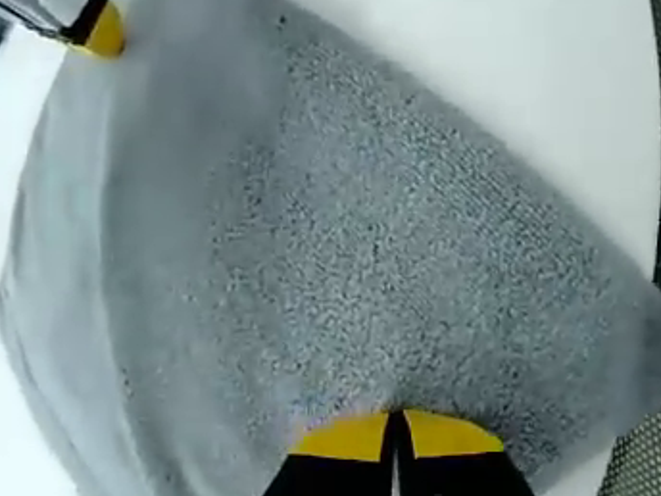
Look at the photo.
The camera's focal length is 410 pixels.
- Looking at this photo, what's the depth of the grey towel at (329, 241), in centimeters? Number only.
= 12.4
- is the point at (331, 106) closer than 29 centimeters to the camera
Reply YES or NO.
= YES.
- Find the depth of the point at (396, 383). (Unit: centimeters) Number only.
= 11.5
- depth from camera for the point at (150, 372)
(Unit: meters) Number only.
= 0.158
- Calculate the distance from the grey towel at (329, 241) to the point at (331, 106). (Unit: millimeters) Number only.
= 42
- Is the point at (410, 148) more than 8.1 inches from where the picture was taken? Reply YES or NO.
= NO.
